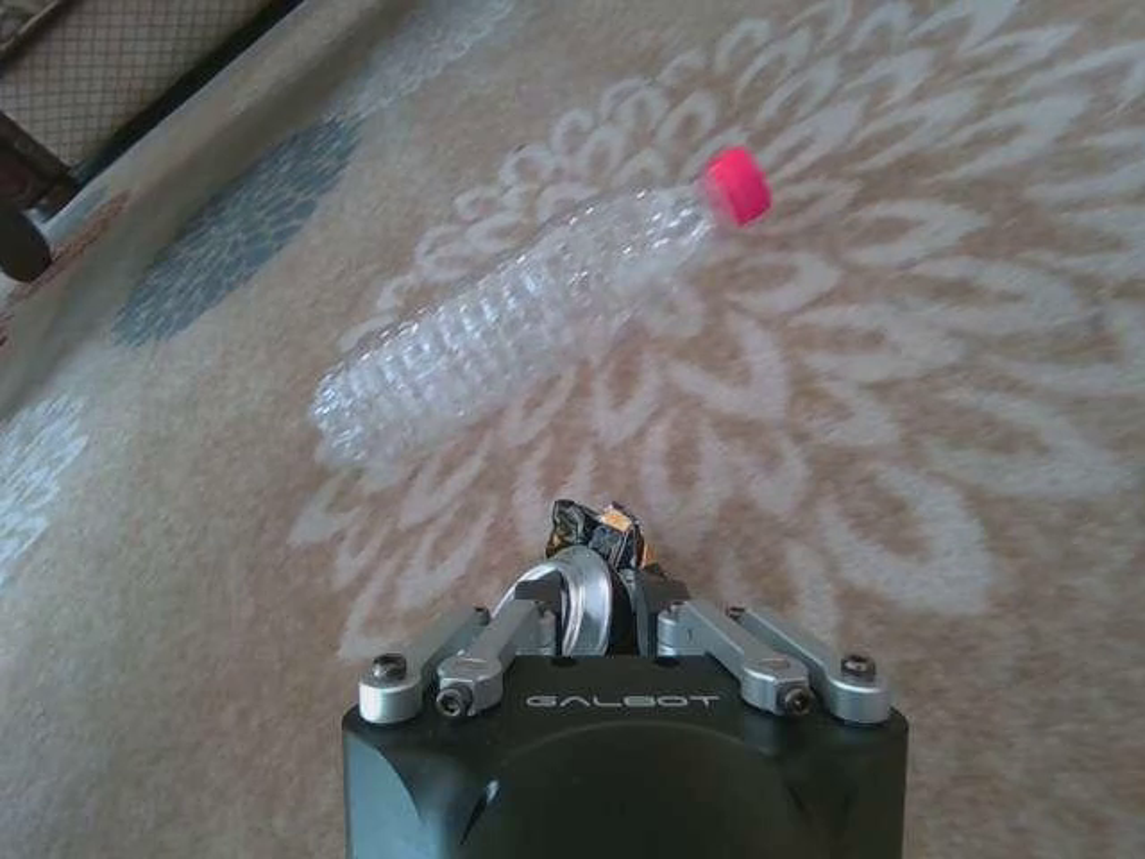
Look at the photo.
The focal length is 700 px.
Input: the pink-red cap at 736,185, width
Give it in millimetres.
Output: Roughly 24 mm.
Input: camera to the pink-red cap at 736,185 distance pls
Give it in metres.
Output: Roughly 0.296 m.
